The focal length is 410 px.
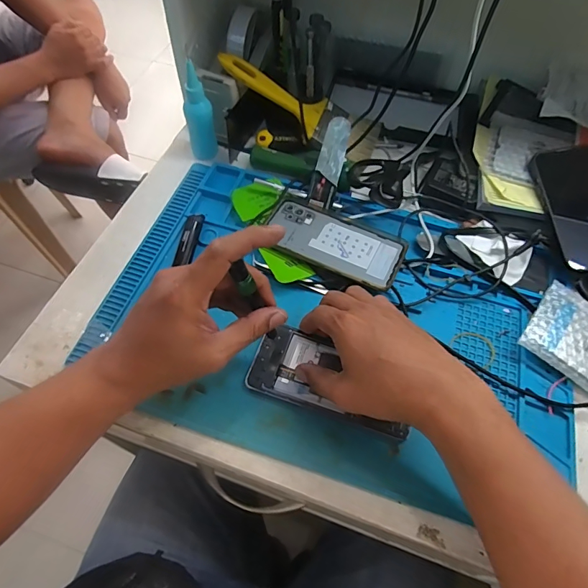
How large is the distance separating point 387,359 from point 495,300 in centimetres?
21.4

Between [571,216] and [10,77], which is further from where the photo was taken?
[10,77]

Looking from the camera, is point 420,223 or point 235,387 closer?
point 235,387

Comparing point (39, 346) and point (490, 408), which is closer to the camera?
point (490, 408)

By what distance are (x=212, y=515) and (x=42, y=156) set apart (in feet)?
2.366

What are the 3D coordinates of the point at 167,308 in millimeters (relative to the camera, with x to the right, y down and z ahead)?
(-89, 10, 290)

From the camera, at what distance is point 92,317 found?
16.80 inches

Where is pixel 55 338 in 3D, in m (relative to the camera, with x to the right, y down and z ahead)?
(-0.242, 0.045, 0.417)

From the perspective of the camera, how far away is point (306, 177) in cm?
51.0

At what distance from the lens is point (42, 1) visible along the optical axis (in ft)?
2.924

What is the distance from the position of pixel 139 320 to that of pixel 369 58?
0.530 m

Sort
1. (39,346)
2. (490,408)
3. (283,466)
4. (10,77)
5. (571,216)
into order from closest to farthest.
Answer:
(490,408)
(283,466)
(39,346)
(571,216)
(10,77)

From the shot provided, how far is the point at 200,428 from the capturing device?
1.246 ft

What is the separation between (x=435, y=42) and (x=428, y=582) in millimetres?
689

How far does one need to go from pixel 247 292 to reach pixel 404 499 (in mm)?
222

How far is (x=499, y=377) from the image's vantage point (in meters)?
0.410

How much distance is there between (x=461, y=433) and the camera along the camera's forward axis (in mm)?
278

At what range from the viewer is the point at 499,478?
26.1 cm

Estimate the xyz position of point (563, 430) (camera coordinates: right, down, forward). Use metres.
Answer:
(0.250, 0.127, 0.381)

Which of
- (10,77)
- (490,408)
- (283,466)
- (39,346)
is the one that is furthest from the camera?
(10,77)

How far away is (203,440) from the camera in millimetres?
373

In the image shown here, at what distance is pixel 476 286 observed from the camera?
458 mm

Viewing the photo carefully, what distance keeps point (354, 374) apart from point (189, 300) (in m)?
0.137
